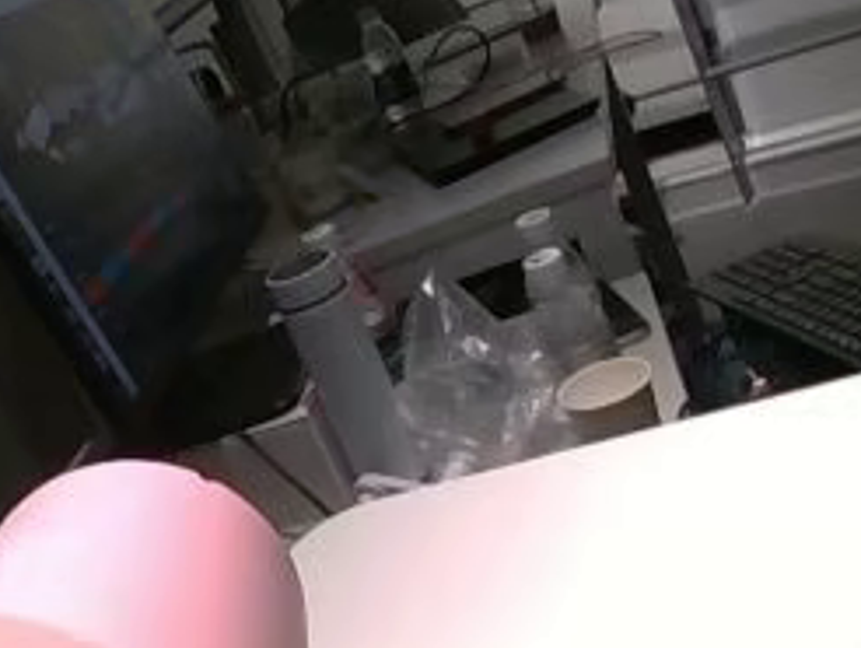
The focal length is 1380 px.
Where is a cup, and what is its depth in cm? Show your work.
Pixel: (603, 397)
Edges: (566, 409), (648, 389)
Size in the image = √((648 - 566)² + (409 - 389)²) = 84 px
Physical size ≈ 6.1 cm
Depth = focal length · physical size / size in the image = 1380 · 6.1 / 84 = 100.2 cm
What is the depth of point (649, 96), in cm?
313.5
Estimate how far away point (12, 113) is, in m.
1.08
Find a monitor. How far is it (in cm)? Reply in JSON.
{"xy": [36, 71], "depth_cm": 117.1}
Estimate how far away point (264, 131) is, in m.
2.22
